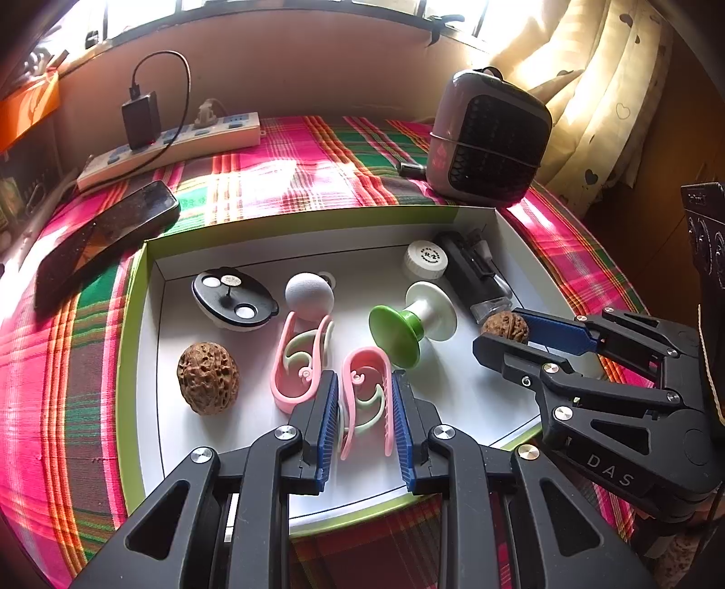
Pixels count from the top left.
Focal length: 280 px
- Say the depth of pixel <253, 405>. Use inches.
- 4.6 inches
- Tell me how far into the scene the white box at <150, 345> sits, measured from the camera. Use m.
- 0.112 metres
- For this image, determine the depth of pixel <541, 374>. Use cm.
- 9.8 centimetres
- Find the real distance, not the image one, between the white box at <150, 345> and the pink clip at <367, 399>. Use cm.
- 11.3 centimetres
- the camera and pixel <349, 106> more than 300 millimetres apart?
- Yes
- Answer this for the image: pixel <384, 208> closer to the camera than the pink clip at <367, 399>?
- No
